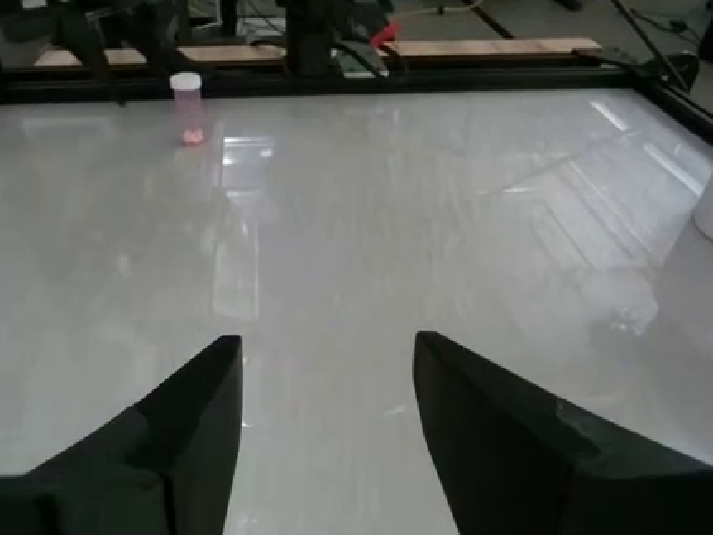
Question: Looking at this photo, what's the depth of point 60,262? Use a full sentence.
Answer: Point 60,262 sits 13.9 inches from the camera.

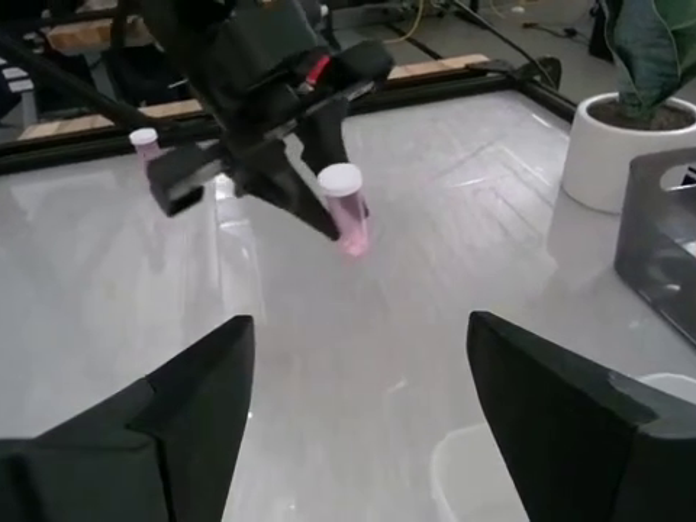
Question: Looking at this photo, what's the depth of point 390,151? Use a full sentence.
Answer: Point 390,151 sits 21.4 inches from the camera.

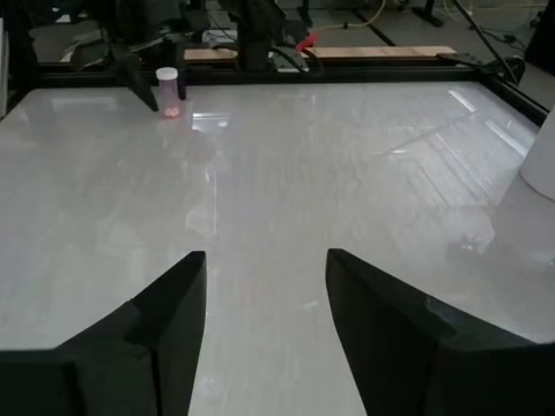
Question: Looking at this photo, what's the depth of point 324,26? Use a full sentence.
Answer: Point 324,26 sits 136.1 inches from the camera.

